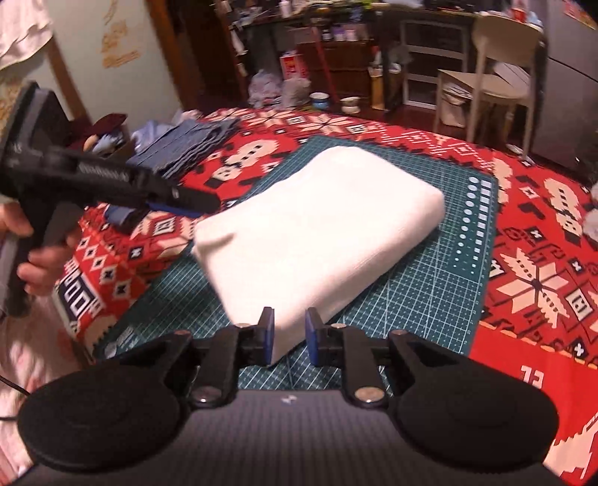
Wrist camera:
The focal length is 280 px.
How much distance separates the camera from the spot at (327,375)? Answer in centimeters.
18.6cm.
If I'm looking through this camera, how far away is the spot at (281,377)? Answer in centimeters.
19.1cm.
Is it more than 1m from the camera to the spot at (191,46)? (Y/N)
Y.
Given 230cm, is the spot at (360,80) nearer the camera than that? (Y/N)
Y.
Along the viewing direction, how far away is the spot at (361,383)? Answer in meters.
0.060m.
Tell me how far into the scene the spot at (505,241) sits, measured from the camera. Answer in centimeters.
22.8cm.
